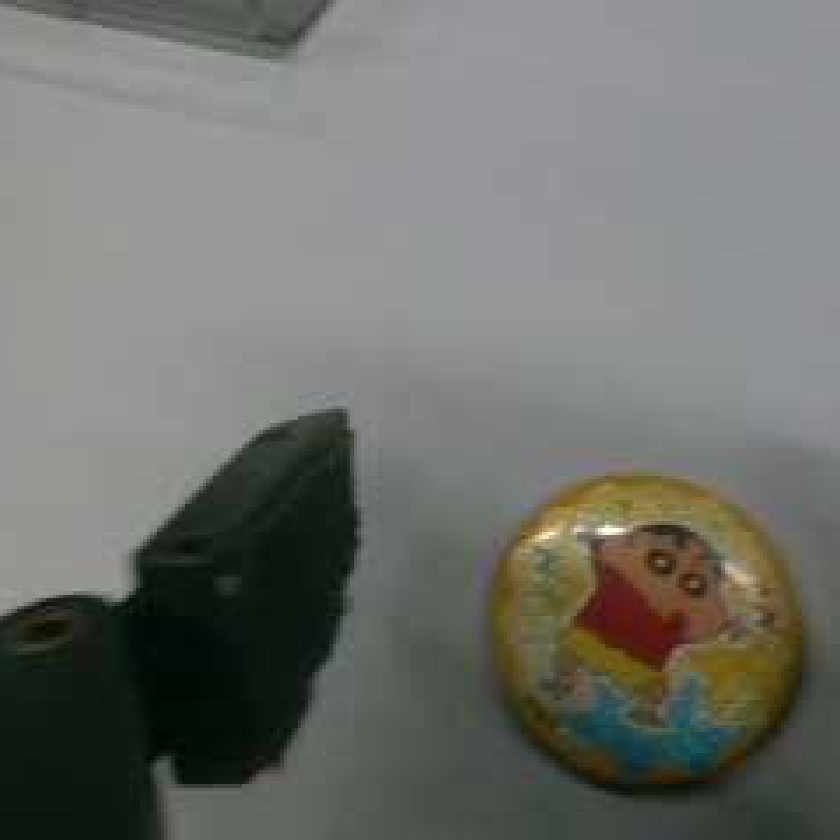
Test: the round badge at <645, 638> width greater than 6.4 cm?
No.
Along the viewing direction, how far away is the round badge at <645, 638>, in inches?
4.2
